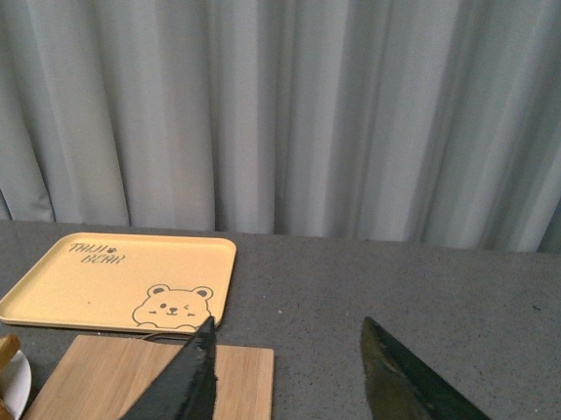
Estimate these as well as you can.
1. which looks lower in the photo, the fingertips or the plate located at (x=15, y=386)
The plate located at (x=15, y=386)
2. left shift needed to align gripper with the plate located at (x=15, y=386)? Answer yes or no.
Yes
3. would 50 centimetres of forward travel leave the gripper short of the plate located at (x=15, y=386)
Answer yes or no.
No
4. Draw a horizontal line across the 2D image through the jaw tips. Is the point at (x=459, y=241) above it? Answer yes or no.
Yes
